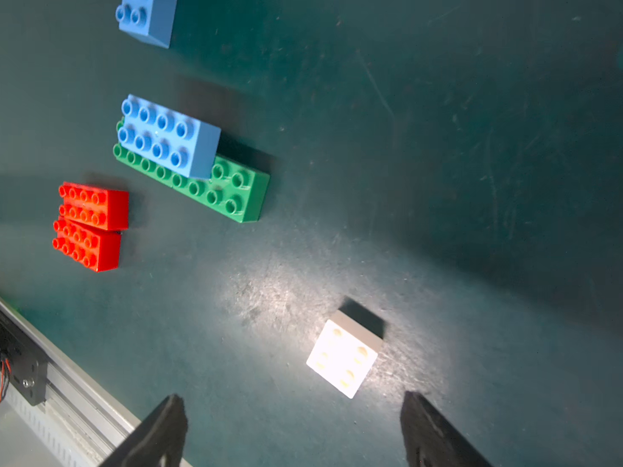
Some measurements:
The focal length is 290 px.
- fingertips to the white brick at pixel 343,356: 7.8 cm
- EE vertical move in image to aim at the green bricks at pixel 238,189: up
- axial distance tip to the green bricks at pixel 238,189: 11.9 cm
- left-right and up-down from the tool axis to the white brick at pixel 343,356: 3.5 cm right, 3.6 cm down
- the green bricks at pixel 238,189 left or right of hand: left
